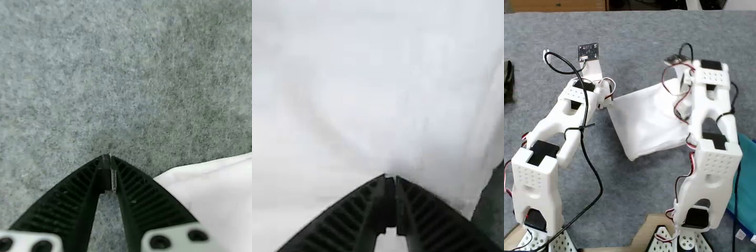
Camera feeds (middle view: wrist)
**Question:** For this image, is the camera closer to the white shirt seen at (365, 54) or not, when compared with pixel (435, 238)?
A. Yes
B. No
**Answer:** B.

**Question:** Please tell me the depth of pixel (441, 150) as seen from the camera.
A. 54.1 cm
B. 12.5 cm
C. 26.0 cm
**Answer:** B.

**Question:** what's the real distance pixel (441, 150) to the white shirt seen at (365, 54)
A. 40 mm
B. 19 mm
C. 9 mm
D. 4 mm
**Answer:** A.

